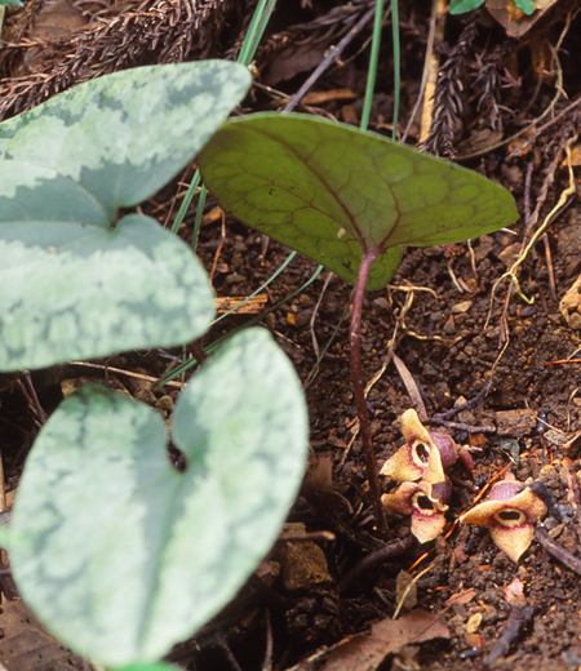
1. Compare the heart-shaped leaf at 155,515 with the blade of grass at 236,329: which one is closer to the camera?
the heart-shaped leaf
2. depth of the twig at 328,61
288mm
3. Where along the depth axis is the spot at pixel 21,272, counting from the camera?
200mm
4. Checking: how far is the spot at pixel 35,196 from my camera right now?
208mm
